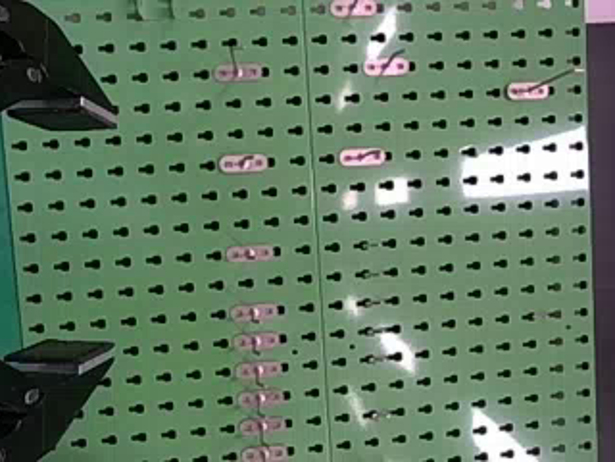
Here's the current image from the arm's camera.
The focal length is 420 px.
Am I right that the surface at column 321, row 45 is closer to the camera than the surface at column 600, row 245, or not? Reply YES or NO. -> YES.
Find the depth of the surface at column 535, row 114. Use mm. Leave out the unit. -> 865
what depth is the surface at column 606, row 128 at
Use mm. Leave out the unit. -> 1921
